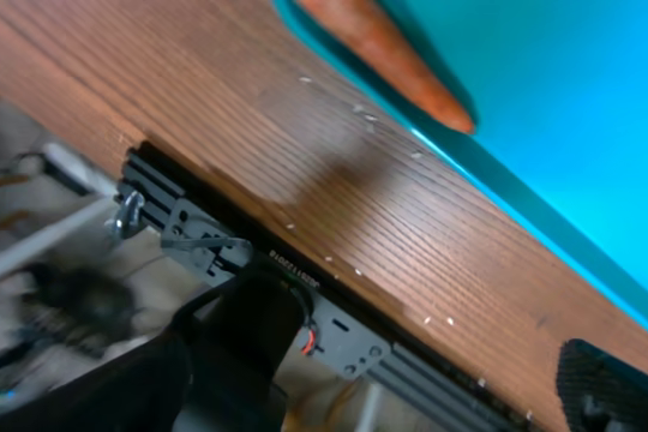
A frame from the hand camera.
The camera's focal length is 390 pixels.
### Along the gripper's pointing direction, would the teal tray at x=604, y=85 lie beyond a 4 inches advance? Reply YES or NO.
YES

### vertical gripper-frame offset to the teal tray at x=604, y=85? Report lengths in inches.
Up: 1.8 inches

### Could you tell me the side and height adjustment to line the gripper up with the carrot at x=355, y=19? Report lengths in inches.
Left: 0.3 inches, up: 3.0 inches

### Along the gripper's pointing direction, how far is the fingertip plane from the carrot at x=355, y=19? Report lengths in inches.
About 5.5 inches

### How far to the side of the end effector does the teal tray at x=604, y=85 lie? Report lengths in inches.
Right: 4.5 inches

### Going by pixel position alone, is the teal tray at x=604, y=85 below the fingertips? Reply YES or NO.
NO

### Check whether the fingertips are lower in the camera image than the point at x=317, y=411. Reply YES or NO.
NO

